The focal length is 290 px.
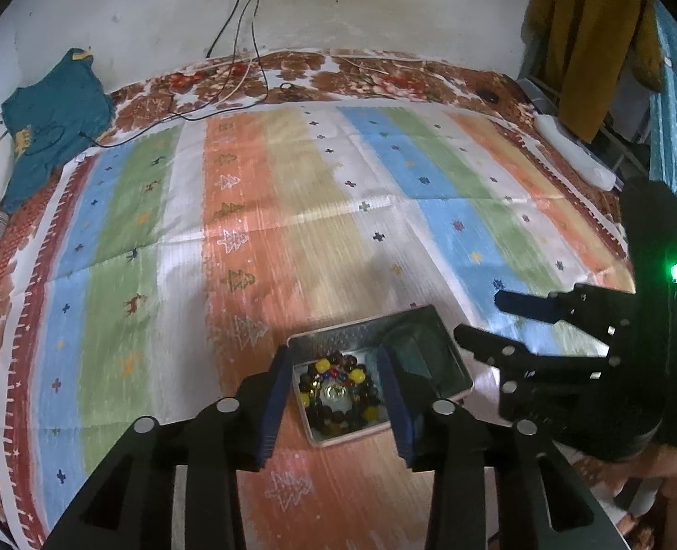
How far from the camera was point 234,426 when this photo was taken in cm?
6.7

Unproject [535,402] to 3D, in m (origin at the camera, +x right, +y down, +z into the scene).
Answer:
(0.083, 0.053, 0.091)

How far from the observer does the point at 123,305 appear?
0.277m

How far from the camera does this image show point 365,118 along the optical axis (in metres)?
0.608

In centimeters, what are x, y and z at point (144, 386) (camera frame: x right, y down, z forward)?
(-19.8, 11.2, 22.7)

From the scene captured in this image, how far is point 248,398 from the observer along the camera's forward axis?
7.9 centimetres

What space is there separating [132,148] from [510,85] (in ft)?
4.343

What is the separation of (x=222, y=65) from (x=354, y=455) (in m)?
1.049

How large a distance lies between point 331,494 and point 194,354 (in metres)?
0.188

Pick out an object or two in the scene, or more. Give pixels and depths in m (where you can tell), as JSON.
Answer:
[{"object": "striped mat", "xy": [311, 200], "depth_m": 0.412}, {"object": "teal garment", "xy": [50, 120]}, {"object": "white power strip", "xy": [571, 151]}, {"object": "rectangular metal tin", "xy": [347, 337], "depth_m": 0.254}]

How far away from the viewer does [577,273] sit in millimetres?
400

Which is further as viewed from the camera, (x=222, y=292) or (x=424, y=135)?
(x=424, y=135)

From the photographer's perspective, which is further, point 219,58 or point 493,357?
point 219,58

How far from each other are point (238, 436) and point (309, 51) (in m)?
1.055

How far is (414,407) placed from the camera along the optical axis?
0.075 meters

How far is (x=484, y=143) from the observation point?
0.637 m

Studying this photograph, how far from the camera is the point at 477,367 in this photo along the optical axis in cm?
27.6

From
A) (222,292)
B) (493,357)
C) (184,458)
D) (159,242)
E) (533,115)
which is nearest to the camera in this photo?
(184,458)
